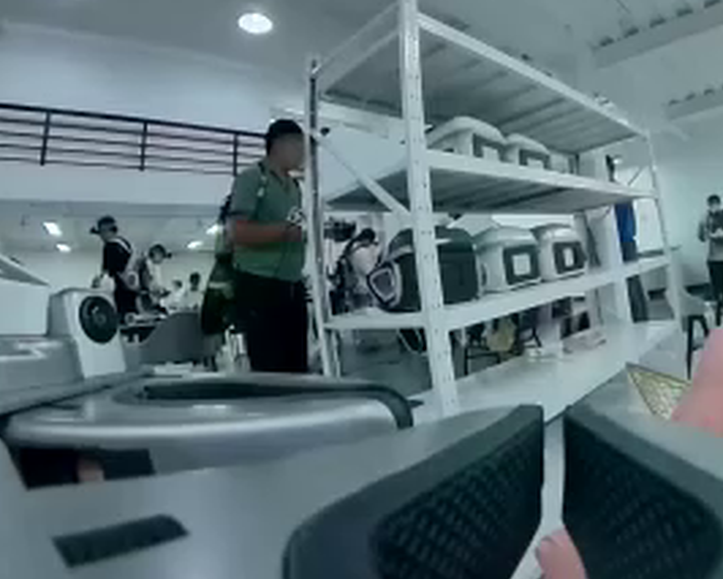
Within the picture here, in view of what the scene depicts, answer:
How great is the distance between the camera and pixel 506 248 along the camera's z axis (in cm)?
142.7

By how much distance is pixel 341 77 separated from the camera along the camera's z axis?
1.393 m

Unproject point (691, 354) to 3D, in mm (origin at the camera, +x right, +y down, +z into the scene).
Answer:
(1941, 506, 1975)

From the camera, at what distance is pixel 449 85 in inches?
57.51

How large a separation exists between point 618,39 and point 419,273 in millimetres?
3053

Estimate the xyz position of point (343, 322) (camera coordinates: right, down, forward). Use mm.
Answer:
(-57, 103, 1384)

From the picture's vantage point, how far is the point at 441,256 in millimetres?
1235

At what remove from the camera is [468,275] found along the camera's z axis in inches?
50.04

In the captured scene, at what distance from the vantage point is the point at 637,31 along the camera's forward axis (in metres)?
2.302

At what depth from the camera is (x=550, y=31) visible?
2.491m

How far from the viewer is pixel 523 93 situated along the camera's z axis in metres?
1.501

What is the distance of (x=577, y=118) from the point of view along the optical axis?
1767 mm

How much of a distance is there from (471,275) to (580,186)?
2.148 feet

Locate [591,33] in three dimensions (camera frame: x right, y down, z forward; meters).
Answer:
(1.651, -2.029, 2.462)
